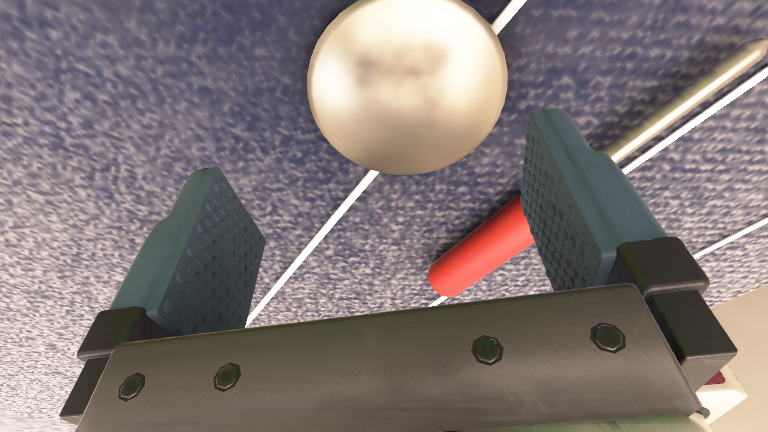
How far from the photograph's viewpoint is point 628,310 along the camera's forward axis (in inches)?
2.38

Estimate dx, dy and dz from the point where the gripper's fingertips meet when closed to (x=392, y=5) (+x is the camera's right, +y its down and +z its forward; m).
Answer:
(0.005, -0.070, 0.018)

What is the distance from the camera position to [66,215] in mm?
242

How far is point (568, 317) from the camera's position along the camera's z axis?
0.06 meters

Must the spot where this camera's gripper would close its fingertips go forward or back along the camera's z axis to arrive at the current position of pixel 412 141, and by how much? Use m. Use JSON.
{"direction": "forward", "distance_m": 0.061}

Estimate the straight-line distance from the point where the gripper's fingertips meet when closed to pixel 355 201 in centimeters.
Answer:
10.9

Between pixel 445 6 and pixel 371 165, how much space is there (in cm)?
8.2

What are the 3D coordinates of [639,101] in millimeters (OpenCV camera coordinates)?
(127, -57, 193)

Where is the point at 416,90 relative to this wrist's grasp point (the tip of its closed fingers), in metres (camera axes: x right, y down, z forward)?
(0.016, -0.045, 0.042)

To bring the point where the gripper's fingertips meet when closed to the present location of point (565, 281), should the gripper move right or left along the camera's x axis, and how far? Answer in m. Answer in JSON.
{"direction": "right", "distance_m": 0.049}

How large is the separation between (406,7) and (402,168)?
7.7cm

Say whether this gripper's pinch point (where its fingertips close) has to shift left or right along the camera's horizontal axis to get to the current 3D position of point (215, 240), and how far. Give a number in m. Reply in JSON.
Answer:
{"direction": "left", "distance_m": 0.048}

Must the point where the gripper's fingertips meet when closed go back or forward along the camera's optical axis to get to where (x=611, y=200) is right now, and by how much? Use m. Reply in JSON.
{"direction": "back", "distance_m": 0.048}

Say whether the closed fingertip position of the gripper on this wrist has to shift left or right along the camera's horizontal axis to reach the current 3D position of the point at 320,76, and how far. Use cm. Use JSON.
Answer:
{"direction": "left", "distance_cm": 2.6}

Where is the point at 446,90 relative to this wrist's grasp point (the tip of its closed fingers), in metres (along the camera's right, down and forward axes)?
(0.030, -0.045, 0.042)

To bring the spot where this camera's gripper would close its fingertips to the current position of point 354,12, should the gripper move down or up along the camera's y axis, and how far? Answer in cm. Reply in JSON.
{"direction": "up", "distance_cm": 6.9}

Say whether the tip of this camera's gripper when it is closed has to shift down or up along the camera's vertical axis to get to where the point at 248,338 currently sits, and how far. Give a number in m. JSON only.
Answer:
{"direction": "down", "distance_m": 0.032}

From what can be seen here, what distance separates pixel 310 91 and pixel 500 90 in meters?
0.09

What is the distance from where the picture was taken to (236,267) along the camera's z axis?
0.12m

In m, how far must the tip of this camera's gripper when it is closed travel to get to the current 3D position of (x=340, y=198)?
0.11
